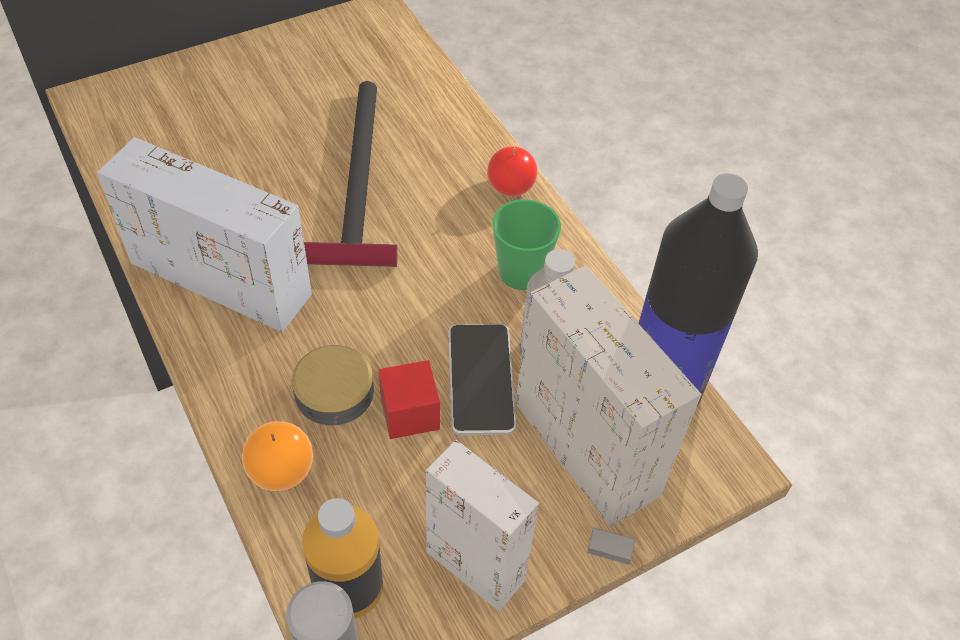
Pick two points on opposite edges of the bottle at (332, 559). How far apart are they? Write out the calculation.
Actual span ≈ 6.3 cm
Edges: (306, 562), (379, 554)
Span in pixels = √((379 − 306)² + (562 − 554)²) = 73 px
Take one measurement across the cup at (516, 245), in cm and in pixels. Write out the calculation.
Actual span ≈ 9.8 cm
Edges: (500, 278), (538, 202)
Span in pixels = √((538 − 500)² + (278 − 202)²) = 85 px
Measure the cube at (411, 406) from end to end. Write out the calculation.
Actual span ≈ 7.2 cm
Edges: (403, 365), (416, 433)
Span in pixels = √((416 − 403)² + (433 − 365)²) = 69 px
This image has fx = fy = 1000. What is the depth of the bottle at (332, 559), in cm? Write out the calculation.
Depth = focal length × actual span ÷ span in pixels = 1000 × 6.3 ÷ 73 = 86.3 cm
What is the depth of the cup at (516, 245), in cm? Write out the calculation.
Depth = focal length × actual span ÷ span in pixels = 1000 × 9.8 ÷ 85 = 115.3 cm
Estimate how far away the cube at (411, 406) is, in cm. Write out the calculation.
Depth = focal length × actual span ÷ span in pixels = 1000 × 7.2 ÷ 69 = 104.3 cm
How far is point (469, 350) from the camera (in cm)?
111.4
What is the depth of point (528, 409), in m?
1.06
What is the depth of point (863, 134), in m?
2.47
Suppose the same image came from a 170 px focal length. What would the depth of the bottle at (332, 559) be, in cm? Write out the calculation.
Depth = focal length × actual span ÷ span in pixels = 170 × 6.3 ÷ 73 = 14.7 cm
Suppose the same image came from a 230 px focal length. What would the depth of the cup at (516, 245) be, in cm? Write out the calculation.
Depth = focal length × actual span ÷ span in pixels = 230 × 9.8 ÷ 85 = 26.5 cm
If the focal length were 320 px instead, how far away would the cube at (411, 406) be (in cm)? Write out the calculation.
Depth = focal length × actual span ÷ span in pixels = 320 × 7.2 ÷ 69 = 33.4 cm
